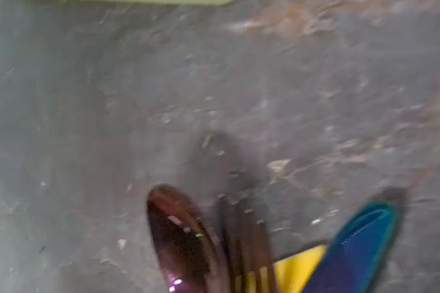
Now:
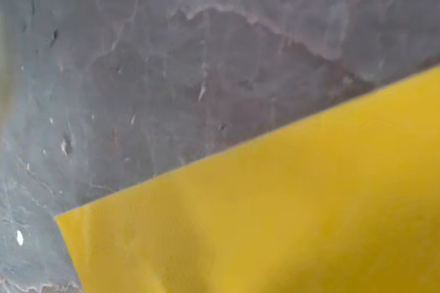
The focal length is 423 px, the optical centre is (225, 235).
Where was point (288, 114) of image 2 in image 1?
out of view
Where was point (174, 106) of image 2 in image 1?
out of view
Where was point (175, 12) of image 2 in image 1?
[96, 257]
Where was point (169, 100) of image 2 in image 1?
out of view
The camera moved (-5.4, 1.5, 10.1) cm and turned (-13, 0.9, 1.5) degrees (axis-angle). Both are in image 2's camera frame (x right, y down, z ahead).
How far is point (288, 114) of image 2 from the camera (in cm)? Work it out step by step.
Match in image 1: out of view, so can't triangulate
Depth ≈ 8.8 cm
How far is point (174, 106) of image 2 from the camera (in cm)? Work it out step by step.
Match in image 1: out of view, so can't triangulate
Depth ≈ 10.9 cm
